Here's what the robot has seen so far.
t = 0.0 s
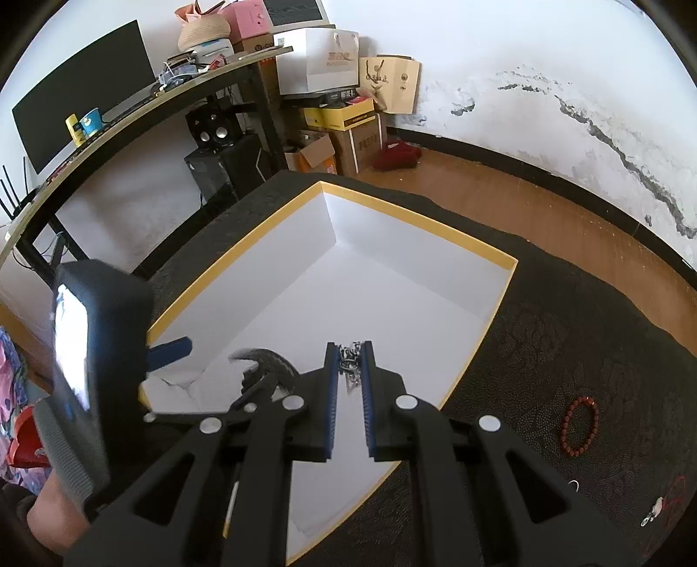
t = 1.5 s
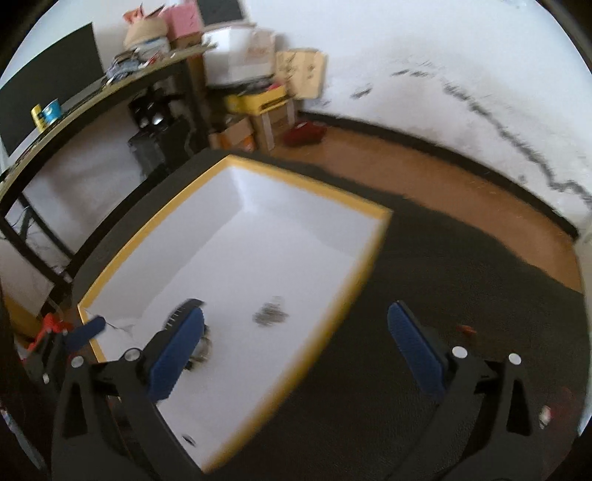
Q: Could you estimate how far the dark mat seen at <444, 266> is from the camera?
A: 29.0 cm.
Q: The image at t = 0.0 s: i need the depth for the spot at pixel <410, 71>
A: 105.0 cm.
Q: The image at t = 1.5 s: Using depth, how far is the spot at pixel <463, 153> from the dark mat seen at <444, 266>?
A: 129.4 cm.
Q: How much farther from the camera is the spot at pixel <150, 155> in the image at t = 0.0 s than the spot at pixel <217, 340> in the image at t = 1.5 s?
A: 60.1 cm.
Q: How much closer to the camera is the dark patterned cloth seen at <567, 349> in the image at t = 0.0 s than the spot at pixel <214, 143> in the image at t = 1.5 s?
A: 77.7 cm.
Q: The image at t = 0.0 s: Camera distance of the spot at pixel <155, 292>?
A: 39.8 cm.
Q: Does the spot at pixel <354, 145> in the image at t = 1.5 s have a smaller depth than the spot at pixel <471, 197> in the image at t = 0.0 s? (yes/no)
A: No.
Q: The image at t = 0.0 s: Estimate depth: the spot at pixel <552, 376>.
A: 22.6 cm.
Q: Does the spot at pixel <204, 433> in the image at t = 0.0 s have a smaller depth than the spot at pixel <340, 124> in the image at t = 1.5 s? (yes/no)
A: Yes.
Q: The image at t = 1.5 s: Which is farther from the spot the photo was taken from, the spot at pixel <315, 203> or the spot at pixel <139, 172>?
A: The spot at pixel <139, 172>.
